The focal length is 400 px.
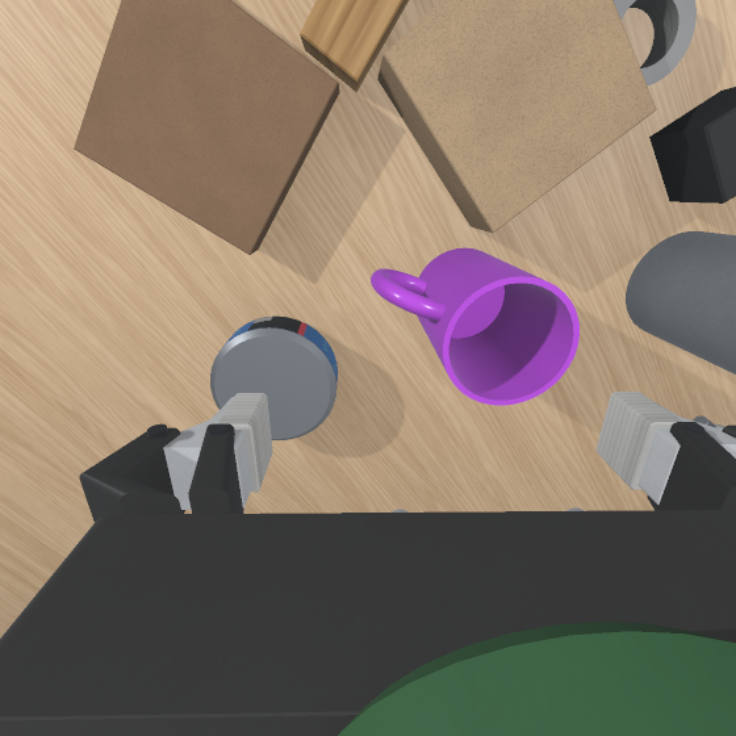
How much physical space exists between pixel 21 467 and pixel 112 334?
0.495 feet

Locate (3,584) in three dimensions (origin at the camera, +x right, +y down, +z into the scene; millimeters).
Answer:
(-344, 204, 379)

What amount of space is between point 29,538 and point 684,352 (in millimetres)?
570

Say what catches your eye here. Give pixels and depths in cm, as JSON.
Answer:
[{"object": "cube", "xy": [699, 151], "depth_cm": 22.0}, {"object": "box", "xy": [514, 96], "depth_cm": 19.7}, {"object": "mug", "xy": [494, 330], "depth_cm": 27.9}, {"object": "can", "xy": [279, 372], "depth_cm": 26.5}]

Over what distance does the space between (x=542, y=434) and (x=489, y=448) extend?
1.75 inches

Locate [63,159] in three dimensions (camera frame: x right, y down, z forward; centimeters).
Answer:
(-18.3, -12.5, 24.2)

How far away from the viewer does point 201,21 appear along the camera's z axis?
0.198 meters

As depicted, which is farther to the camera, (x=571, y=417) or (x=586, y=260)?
(x=571, y=417)

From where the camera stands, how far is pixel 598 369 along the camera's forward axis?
0.312m

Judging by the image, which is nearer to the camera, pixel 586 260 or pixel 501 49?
pixel 501 49

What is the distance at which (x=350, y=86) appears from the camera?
229 mm

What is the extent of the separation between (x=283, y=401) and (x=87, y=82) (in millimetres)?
215

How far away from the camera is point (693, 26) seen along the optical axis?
0.212 meters

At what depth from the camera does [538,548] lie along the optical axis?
0.068 m

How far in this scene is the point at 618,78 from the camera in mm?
195

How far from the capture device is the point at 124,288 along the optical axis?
0.898ft

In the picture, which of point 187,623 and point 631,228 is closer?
point 187,623

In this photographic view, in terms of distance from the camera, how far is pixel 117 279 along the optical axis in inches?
10.67
